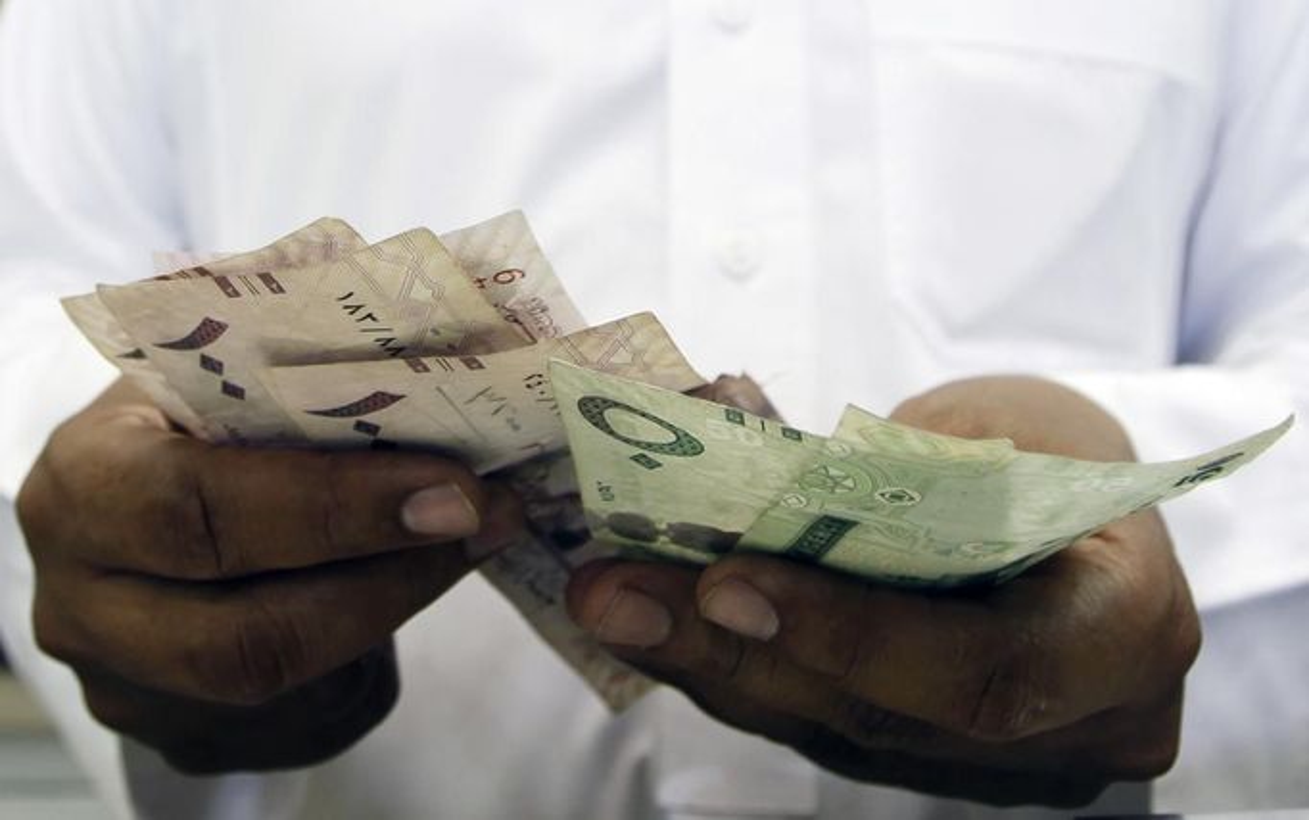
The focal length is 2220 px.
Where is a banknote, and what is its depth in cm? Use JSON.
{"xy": [845, 488], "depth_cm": 43.3}
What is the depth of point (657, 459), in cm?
44.4
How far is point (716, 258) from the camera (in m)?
0.616
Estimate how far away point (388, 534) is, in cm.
47.5
